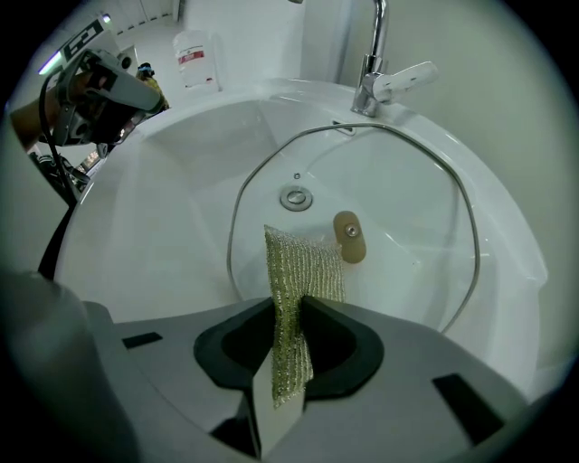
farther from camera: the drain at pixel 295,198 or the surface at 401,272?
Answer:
drain at pixel 295,198
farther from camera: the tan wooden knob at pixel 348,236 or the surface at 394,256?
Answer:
surface at 394,256
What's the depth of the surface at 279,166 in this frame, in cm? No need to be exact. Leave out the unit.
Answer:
31
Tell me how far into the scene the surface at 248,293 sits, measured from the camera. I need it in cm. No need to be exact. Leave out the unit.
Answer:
17
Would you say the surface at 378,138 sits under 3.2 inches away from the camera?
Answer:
no
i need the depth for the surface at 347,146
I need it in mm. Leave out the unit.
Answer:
201
